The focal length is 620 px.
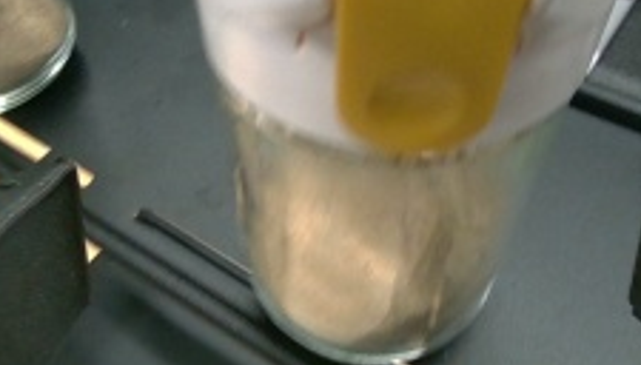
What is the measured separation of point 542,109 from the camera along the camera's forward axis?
0.346 feet

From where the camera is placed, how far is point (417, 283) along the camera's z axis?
128 mm

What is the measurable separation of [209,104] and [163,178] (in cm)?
3.2

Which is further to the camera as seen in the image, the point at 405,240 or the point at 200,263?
the point at 200,263

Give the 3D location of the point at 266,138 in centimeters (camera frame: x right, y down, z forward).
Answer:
(-1.0, -0.8, 10.8)

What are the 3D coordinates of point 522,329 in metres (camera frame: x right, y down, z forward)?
(0.052, 0.037, 0.162)

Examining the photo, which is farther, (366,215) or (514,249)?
(514,249)

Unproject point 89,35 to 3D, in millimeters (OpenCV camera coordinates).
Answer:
(-86, -55, 225)

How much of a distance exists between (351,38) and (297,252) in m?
0.053

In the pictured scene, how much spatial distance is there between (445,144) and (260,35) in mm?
34

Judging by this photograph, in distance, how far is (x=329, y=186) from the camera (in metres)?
0.109

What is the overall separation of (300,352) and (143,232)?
0.183 ft

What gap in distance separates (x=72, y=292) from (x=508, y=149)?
7.5 centimetres

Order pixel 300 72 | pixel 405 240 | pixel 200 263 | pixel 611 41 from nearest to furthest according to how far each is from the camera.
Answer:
pixel 300 72 < pixel 405 240 < pixel 200 263 < pixel 611 41

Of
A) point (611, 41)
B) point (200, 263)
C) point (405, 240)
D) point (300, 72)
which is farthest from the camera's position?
point (611, 41)

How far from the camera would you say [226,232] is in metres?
0.175

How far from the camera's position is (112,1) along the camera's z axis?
238mm

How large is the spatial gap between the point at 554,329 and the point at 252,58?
0.367 feet

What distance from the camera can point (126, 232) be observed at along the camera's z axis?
174mm

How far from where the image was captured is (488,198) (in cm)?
11.7

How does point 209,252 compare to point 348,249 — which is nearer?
point 348,249

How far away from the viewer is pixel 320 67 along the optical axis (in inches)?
3.64

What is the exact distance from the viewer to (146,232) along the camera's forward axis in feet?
0.570
